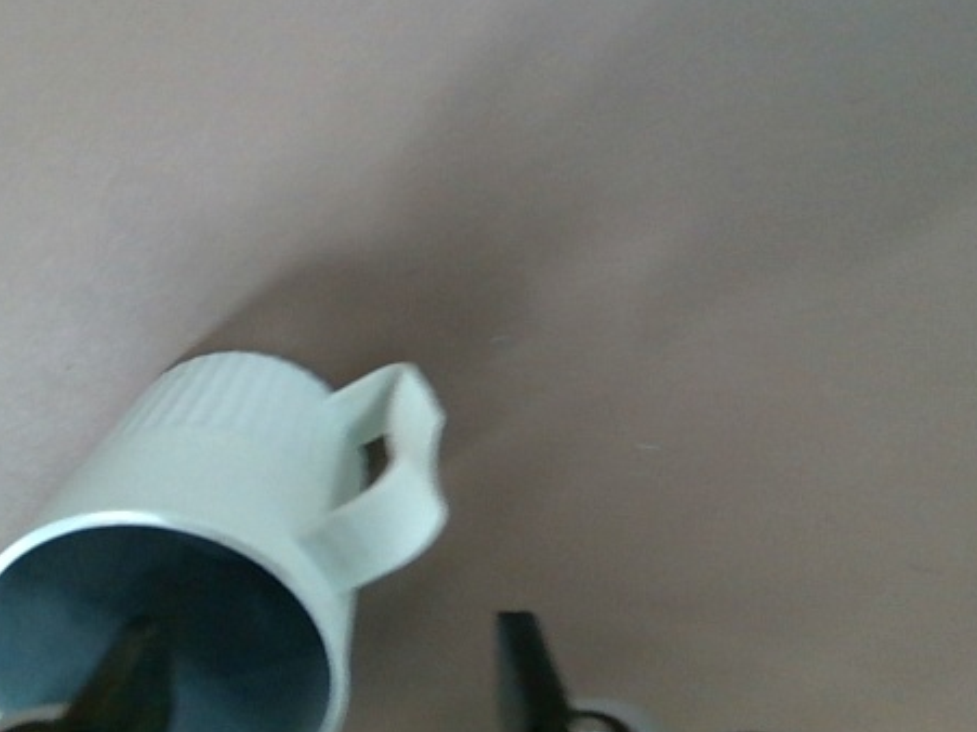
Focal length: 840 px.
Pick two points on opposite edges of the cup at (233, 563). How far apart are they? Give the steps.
Actual span: about 6.8 cm
Edges: (80, 467), (350, 637)
Span in the image = sqrt((350 - 80)^2 + (637 - 467)^2) = 319 px
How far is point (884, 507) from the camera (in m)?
0.267
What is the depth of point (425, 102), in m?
0.231
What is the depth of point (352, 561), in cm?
17.1
